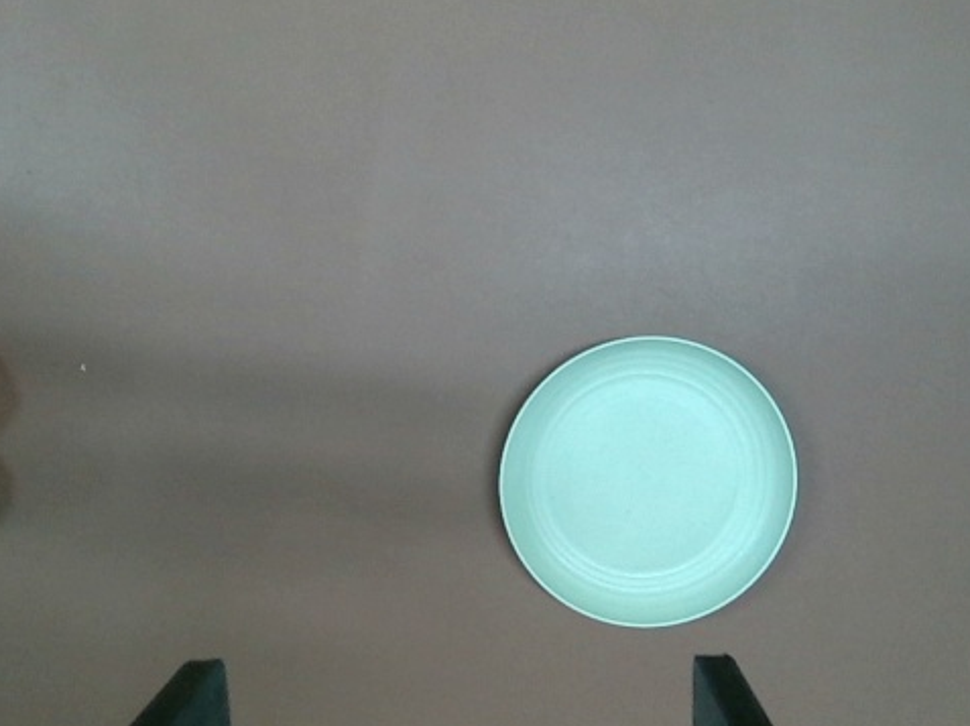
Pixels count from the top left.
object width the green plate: 22.3 centimeters
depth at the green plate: 60.8 centimeters
